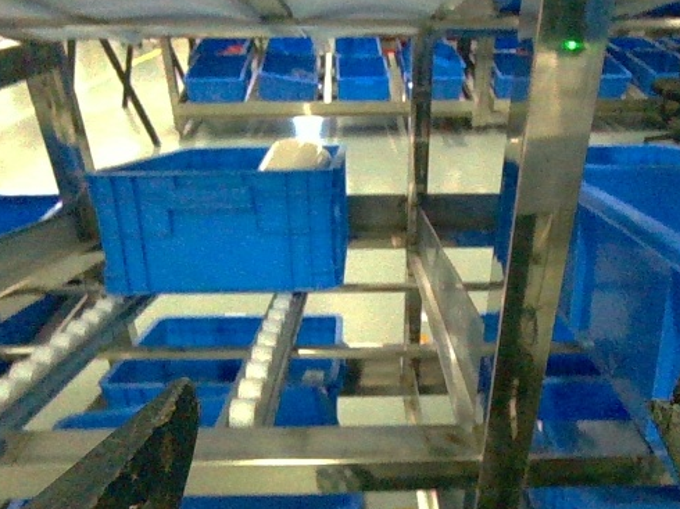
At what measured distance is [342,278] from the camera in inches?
31.18

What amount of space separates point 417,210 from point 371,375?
1.592 ft

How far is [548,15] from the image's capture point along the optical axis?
28.0cm

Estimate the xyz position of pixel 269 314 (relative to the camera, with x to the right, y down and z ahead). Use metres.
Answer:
(-0.086, 0.075, 0.712)

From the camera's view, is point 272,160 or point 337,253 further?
point 272,160

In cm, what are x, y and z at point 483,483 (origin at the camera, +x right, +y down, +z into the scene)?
(11.5, 18.4, 43.7)

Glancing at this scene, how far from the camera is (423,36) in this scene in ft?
3.158

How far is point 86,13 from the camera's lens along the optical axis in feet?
2.252

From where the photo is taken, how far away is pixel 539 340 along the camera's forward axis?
14.80 inches

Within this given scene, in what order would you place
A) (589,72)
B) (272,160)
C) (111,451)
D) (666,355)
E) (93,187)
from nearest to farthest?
(111,451) < (589,72) < (666,355) < (93,187) < (272,160)

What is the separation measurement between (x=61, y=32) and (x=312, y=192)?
1.490 feet

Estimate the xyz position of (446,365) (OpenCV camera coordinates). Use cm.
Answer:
(12.5, 13.2, 65.4)

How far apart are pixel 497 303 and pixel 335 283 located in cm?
39.3

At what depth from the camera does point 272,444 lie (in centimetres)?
46.1

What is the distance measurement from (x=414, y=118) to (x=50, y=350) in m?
0.694

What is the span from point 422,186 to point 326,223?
393 millimetres

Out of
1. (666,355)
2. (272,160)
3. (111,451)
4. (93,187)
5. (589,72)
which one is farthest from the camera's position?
(272,160)

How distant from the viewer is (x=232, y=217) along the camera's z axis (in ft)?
2.383

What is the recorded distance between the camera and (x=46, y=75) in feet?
3.243

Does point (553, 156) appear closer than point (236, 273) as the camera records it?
Yes

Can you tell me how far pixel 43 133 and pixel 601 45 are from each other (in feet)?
3.326

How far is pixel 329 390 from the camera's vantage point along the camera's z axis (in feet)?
3.794

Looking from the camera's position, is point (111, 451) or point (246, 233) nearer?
point (111, 451)
